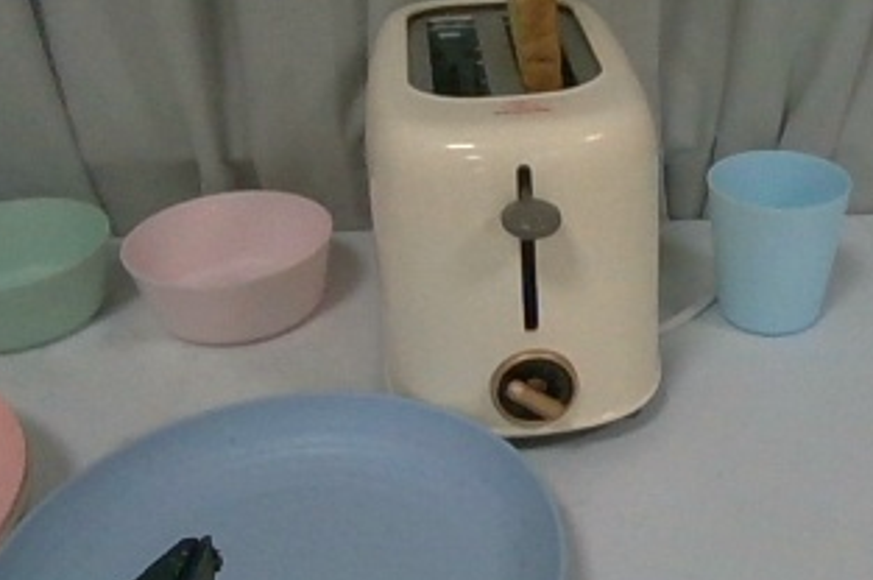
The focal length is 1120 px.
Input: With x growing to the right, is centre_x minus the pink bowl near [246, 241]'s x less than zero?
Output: no
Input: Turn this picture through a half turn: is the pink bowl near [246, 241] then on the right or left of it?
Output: right
